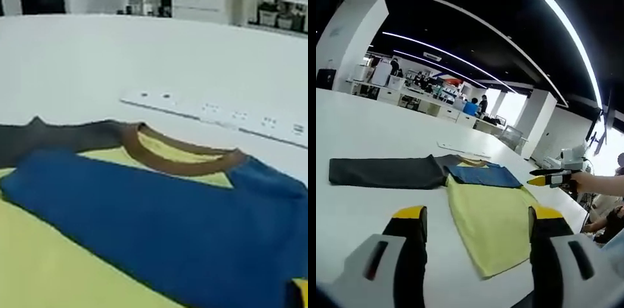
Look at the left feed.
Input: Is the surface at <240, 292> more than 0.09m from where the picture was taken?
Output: Yes.
